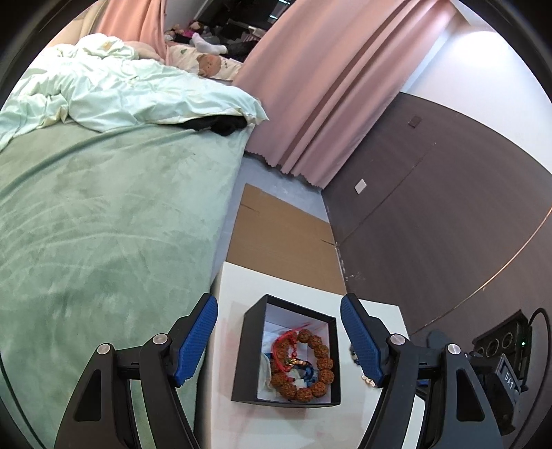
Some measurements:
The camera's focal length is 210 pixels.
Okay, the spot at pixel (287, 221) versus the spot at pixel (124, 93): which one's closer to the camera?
the spot at pixel (124, 93)

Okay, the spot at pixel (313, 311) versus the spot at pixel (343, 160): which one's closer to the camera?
the spot at pixel (313, 311)

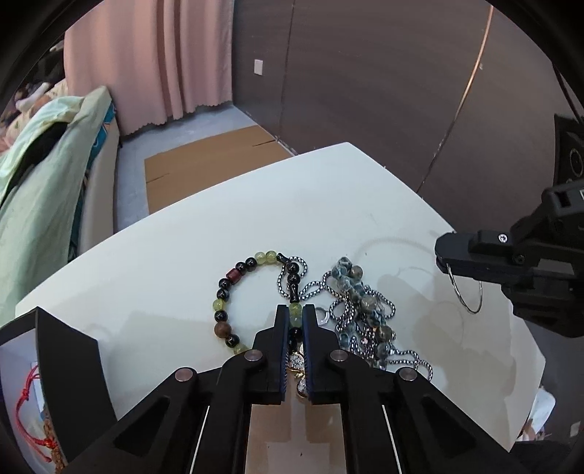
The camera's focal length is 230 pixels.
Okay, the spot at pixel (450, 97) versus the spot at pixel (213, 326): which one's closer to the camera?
the spot at pixel (213, 326)

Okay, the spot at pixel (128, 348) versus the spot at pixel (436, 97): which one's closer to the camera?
the spot at pixel (128, 348)

